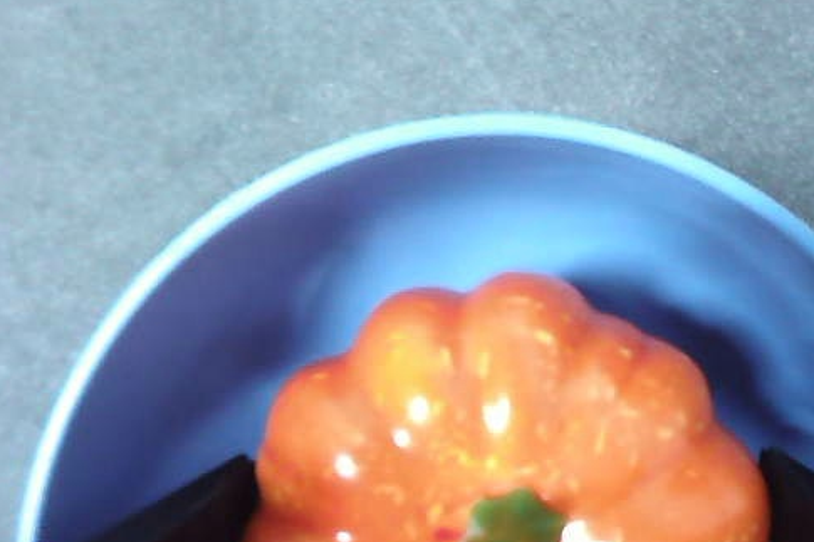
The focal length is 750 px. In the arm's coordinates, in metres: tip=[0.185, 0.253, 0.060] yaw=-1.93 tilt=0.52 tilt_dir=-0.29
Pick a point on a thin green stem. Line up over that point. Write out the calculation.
Thin green stem: at (499, 539)
Spot straight below the gripper: (512, 478)
Error right in the image ≈ -0.001 m
Error up in the image ≈ -0.004 m
Image right, in the arm's axes = (cos(yaw), sin(yaw)) = (cos(-1.93), sin(-1.93)) = (-0.352, -0.936)
Image up, in the arm's axes = (-sin(yaw), cos(yaw)) = (0.936, -0.352)
Move = error right × image right + error up × image up = -0.001 × (-0.352, -0.936) + (-0.004) × (0.936, -0.352) = (-0.003, 0.002) m
Target = tip + move = (0.185, 0.253) + (-0.003, 0.002) = (0.182, 0.255) m
Length of the move = √((-0.003)² + 0.002²) = 0.004 m
Lined up before moving (within 0.02 m)? 0.004 < 0.02, so yes
